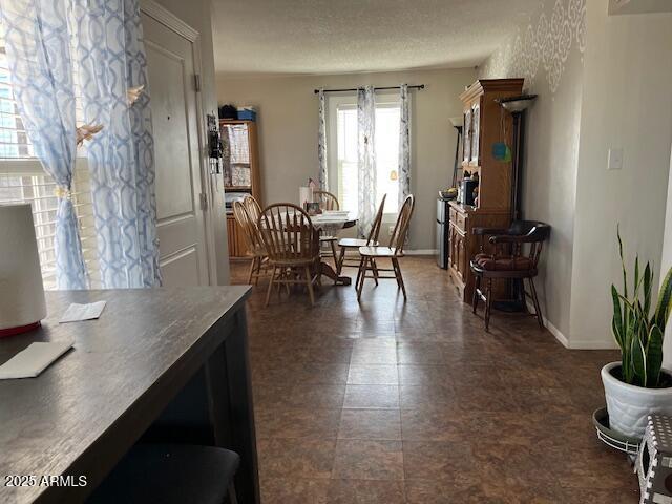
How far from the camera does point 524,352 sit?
9.72ft

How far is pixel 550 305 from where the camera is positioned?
11.0 feet

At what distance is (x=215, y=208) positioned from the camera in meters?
3.18

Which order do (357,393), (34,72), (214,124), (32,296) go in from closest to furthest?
(32,296)
(34,72)
(357,393)
(214,124)

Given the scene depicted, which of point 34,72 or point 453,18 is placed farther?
point 453,18

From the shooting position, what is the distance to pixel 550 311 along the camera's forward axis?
335 centimetres

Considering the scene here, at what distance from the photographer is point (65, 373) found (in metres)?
0.81

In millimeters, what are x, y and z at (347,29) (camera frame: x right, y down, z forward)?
(94, -1899, 4062)

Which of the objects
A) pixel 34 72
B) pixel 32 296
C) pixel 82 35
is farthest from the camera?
pixel 82 35

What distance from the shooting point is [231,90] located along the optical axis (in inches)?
245

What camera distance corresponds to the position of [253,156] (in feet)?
20.2

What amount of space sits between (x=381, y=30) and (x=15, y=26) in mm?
3201

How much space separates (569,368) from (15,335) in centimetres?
270

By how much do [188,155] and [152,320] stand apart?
1.93 m

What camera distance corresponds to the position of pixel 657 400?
1762mm

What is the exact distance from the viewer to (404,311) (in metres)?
3.87

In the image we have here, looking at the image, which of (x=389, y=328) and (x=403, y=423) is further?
(x=389, y=328)

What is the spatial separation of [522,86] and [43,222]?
11.4 ft

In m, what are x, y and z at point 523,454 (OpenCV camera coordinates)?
(0.76, 0.82, 1.93)

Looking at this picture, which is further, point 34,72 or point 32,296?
point 34,72

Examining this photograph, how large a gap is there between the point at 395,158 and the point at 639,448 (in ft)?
15.8

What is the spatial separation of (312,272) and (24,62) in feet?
10.9

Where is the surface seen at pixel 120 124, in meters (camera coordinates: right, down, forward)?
(-0.89, -0.53, 1.96)
